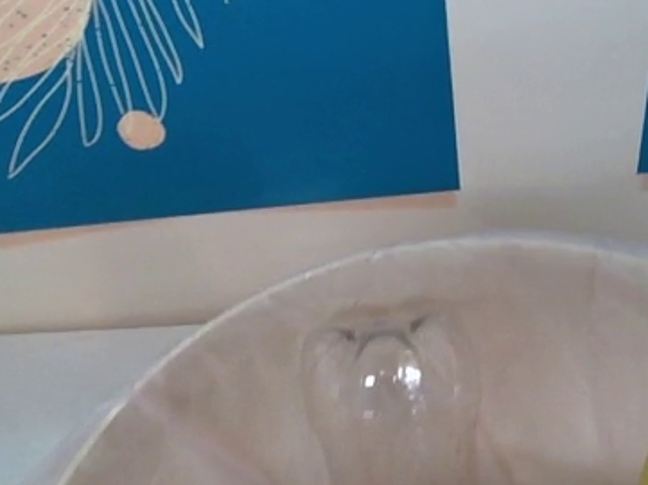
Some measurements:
viewer distance to pixel (227,234) (centimetres):
59
depth of pixel (72,175) (centimetres):
55
pixel (115,72) or pixel (201,297) nearer camera:
pixel (115,72)
farther one between pixel (404,207) and pixel (309,58):
pixel (404,207)
depth reading for pixel (196,223) (centimetres):
58
